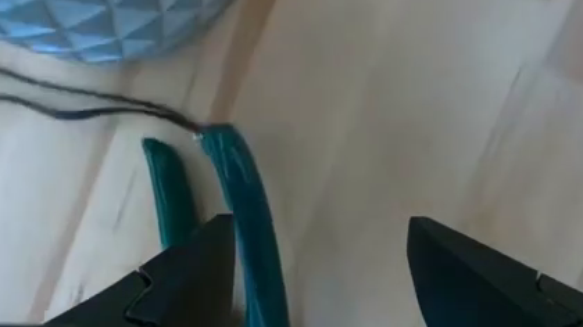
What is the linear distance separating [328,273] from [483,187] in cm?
6.1

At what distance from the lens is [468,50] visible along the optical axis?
6.07 inches

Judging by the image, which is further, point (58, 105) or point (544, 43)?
point (58, 105)

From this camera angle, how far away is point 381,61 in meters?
0.161

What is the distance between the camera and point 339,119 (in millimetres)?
163

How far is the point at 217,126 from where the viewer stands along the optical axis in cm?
16.3

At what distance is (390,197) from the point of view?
0.159m

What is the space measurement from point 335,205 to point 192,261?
0.090m

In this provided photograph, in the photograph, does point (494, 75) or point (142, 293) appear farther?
point (494, 75)

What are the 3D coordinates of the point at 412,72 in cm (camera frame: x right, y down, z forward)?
(4.2, -3.2, 15.8)

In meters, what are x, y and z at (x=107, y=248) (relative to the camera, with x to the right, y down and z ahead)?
(-0.075, 0.035, 0.182)

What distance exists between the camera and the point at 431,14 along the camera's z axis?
6.18 inches

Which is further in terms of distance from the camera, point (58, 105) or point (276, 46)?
point (58, 105)

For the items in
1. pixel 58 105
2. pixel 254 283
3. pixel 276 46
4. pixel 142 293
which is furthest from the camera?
pixel 58 105

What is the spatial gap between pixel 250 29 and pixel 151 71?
0.044 metres

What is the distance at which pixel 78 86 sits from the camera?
18.7 centimetres

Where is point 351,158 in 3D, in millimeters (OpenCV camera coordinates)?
(21, -2, 162)

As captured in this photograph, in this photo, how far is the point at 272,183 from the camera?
0.552 feet

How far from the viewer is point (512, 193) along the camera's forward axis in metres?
0.150

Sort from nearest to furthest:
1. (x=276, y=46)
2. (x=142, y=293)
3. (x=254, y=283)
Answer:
1. (x=142, y=293)
2. (x=254, y=283)
3. (x=276, y=46)

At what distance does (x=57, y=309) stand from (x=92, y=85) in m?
0.096

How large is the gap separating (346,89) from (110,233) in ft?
0.363
